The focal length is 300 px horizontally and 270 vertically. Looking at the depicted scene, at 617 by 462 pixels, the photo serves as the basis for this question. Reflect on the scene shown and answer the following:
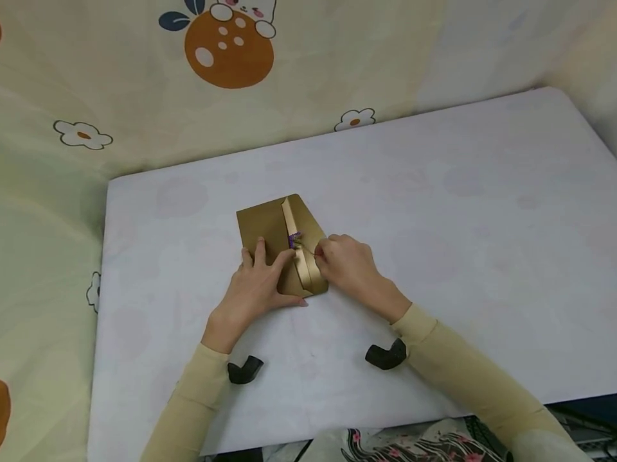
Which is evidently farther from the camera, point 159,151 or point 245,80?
point 159,151

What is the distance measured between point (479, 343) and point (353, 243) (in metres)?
0.25

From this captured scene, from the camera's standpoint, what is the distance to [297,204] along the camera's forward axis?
57.4cm

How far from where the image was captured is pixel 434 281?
19.59 inches

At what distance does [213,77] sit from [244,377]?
523 mm

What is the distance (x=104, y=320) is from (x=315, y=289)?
397 mm

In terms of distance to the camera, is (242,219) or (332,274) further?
(242,219)

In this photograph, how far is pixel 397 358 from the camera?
394 mm

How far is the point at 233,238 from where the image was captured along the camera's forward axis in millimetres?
581

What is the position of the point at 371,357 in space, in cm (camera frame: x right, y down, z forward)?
(8.8, 19.6, 41.9)

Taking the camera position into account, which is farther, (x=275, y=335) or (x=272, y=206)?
(x=272, y=206)

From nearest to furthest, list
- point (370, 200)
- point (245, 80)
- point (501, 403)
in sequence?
point (501, 403) < point (245, 80) < point (370, 200)

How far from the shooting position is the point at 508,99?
678mm

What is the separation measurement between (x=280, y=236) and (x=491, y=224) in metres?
0.37

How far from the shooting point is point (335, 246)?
44.5cm

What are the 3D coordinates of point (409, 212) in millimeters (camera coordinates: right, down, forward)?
(184, -38, 553)

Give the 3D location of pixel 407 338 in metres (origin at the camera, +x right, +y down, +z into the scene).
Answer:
(0.130, 0.156, 0.396)

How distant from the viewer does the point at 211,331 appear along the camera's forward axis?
41.1cm

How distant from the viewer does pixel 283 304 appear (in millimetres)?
490

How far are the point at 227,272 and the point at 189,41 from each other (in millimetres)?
416

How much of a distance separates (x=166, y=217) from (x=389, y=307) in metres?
0.47

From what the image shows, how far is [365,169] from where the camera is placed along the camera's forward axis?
0.60 metres

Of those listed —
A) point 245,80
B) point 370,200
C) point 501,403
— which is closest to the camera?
point 501,403
